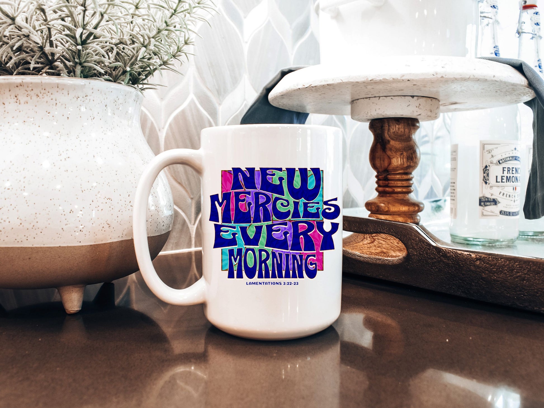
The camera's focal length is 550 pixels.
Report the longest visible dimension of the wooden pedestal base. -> It's about 10cm long.
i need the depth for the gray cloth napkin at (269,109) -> Roughly 55cm.
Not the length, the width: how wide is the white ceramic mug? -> 12cm wide.
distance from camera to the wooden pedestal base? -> Maybe 52cm.
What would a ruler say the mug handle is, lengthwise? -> Best guess, 9cm.
